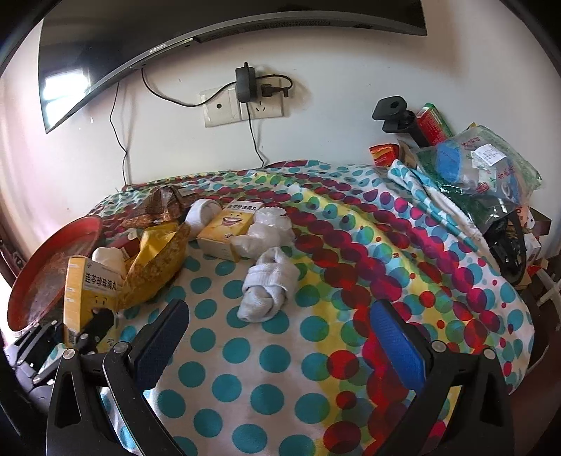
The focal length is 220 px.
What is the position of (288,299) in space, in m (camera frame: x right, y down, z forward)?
(0.008, 0.057, 0.194)

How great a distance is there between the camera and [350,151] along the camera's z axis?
428 mm

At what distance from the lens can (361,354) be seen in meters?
0.144

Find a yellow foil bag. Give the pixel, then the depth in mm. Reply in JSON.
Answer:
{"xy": [158, 267], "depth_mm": 185}

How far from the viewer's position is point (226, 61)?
1.034 ft

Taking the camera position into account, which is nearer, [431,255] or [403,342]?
[403,342]

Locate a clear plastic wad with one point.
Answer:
(267, 228)

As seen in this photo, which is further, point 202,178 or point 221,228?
point 202,178

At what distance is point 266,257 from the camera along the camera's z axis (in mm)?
200

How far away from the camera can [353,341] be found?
0.505 ft

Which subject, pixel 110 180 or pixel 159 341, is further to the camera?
pixel 110 180

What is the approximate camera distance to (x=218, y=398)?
4.93 inches

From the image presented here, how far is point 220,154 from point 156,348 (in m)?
0.456

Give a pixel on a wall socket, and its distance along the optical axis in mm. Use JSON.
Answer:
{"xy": [269, 107], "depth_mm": 376}

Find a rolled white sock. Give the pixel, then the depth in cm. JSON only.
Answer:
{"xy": [268, 291], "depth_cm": 17.0}

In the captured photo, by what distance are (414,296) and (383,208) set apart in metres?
0.160

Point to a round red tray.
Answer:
(45, 274)

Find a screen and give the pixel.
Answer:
[140,42]

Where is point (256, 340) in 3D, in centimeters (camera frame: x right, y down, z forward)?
(-1.9, 8.5, 16.4)

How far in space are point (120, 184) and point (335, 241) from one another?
61.8 cm

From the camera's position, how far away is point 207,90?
1.161ft

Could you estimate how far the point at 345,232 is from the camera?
10.41 inches

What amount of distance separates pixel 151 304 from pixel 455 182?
18.55 inches
